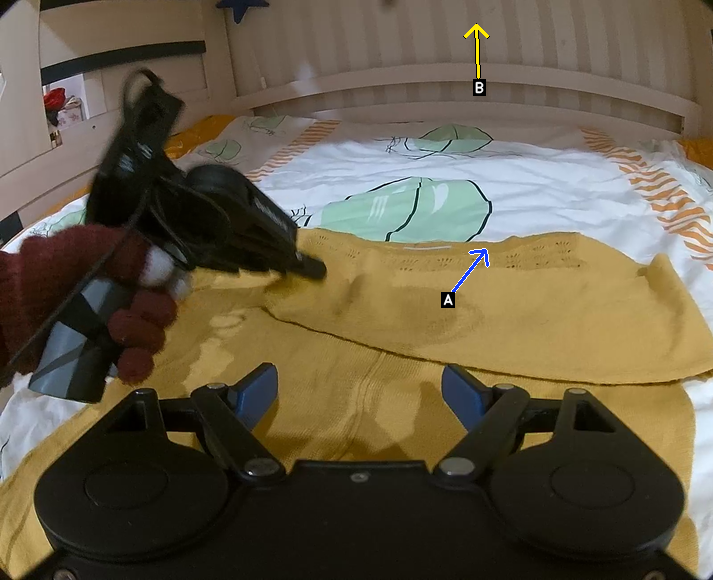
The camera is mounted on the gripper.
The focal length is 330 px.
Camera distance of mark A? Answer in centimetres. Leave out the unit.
29.1

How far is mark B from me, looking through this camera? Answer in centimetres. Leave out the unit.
77.6

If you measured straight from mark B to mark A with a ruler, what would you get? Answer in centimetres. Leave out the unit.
100.1

